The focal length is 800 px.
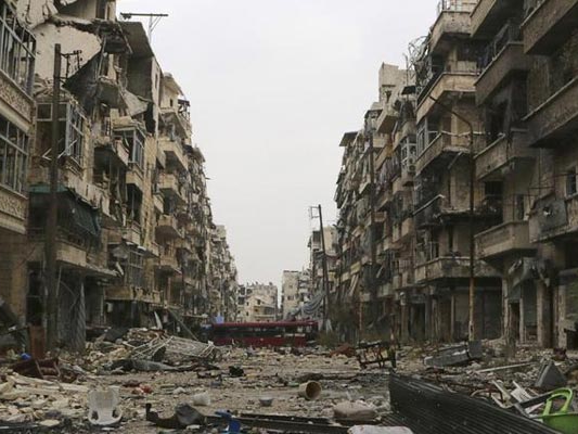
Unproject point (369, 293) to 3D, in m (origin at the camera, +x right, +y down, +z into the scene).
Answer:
(7.00, 6.67, 69.53)

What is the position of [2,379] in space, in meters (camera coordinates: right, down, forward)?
(-5.76, 3.26, 16.07)

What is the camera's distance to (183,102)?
78.5 metres

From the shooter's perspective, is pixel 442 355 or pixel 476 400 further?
pixel 442 355

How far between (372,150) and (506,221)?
30.3m

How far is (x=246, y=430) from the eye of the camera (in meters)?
10.9

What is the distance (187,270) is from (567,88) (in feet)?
182

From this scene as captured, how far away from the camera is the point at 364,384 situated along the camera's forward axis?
67.7ft

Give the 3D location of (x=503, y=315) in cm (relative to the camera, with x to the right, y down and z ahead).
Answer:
(964, 441, 3577)

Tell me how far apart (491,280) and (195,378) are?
2124 centimetres

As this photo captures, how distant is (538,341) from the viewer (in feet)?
98.2

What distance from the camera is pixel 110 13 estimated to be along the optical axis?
45.9 m

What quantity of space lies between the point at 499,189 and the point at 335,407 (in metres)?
29.5

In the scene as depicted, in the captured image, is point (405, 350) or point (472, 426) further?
point (405, 350)

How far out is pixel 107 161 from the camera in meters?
41.7

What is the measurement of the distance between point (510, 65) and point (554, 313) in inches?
378

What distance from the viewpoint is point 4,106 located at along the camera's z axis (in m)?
22.2

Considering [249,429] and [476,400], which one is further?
[249,429]

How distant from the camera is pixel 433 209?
44649 mm

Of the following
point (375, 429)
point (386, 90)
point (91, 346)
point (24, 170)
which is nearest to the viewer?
point (375, 429)

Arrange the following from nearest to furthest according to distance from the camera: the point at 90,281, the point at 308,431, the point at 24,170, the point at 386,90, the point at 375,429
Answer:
the point at 375,429 → the point at 308,431 → the point at 24,170 → the point at 90,281 → the point at 386,90

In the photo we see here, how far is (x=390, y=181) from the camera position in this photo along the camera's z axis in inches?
2374

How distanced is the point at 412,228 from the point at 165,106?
27.2 meters
